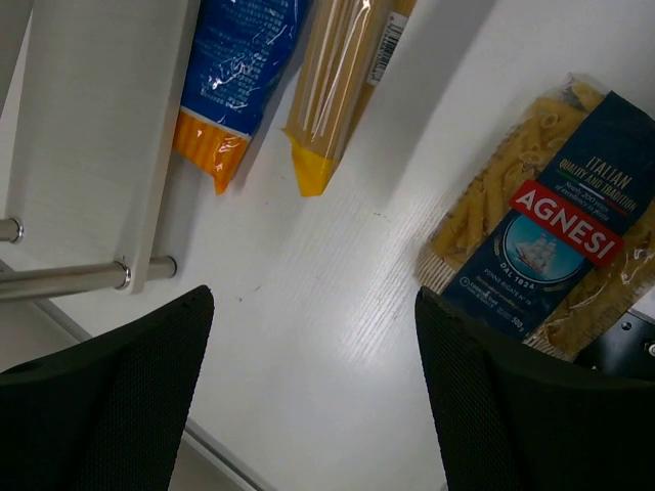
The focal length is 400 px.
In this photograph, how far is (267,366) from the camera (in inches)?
16.37

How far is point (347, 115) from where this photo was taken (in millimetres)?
227

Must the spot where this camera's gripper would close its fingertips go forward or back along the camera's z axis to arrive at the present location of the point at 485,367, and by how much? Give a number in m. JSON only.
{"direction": "back", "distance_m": 0.062}

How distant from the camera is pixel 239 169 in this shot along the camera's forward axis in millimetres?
416

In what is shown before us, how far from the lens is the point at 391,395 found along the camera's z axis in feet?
1.222

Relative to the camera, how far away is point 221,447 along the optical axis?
0.448 meters

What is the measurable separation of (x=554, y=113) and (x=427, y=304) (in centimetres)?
21.9

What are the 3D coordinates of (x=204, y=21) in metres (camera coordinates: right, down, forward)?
(-0.115, -0.211, 0.370)

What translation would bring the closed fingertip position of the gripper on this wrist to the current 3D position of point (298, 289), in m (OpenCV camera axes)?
(-0.023, 0.024, 0.250)

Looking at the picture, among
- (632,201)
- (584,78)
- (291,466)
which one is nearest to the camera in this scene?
(632,201)

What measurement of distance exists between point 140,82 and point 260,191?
14.9 centimetres

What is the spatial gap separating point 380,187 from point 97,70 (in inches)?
11.77

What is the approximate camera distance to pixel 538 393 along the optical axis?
6.6 cm

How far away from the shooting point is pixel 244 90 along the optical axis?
14.40 inches

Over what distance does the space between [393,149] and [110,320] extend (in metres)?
0.392

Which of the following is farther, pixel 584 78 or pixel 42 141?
pixel 42 141

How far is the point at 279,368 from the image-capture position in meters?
0.411

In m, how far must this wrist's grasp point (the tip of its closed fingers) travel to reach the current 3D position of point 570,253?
0.193

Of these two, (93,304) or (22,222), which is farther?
(93,304)

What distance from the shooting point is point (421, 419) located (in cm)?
36.4

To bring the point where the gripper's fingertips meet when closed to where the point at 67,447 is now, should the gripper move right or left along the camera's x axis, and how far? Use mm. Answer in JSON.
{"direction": "left", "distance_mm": 39}

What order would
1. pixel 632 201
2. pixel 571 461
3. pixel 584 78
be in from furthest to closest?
pixel 584 78, pixel 632 201, pixel 571 461

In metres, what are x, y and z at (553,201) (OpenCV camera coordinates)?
(0.146, -0.031, 0.258)

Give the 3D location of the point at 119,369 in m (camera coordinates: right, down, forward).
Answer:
(-0.045, 0.026, 0.086)

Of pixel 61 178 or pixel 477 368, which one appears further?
pixel 61 178

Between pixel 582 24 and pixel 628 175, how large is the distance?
142 millimetres

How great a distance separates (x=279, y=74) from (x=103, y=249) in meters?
0.242
